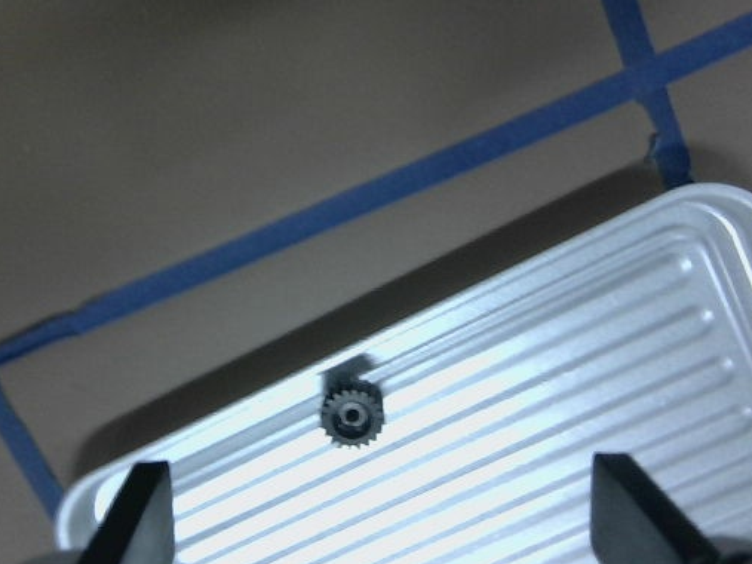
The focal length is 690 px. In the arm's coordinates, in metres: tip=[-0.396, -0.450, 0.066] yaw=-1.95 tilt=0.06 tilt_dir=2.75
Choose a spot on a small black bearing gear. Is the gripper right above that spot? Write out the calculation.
Small black bearing gear: at (350, 414)
Going straight down, the gripper lands at: (362, 362)
Offset right in the image ≈ -0.005 m
Offset up in the image ≈ -0.015 m
Image right, in the arm's axes = (cos(yaw), sin(yaw)) = (cos(-1.95), sin(-1.95)) = (-0.370, -0.929)
Image up, in the arm's axes = (-sin(yaw), cos(yaw)) = (0.929, -0.370)
Move = offset right * image right + offset up * image up = -0.005 * (-0.370, -0.929) + (-0.015) * (0.929, -0.370) = (-0.012, 0.010) m
New position = tip + move = (-0.396, -0.450) + (-0.012, 0.010) = (-0.408, -0.440) m
Length of the move = sqrt((-0.012)^2 + 0.010^2) = 0.016 m
Lined up (within 0.02 m)? 0.016 < 0.02, so yes
